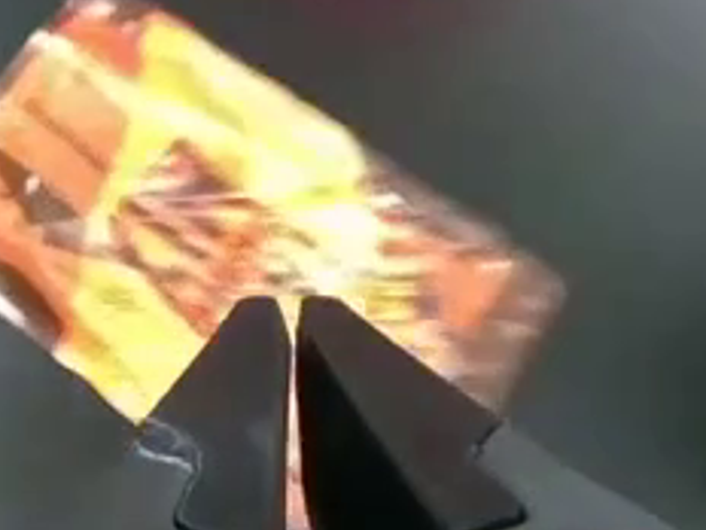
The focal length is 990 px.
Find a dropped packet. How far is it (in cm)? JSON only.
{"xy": [226, 233], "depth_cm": 22.6}
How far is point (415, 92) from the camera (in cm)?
24.0
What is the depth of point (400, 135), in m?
0.24
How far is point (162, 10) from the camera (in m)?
0.24
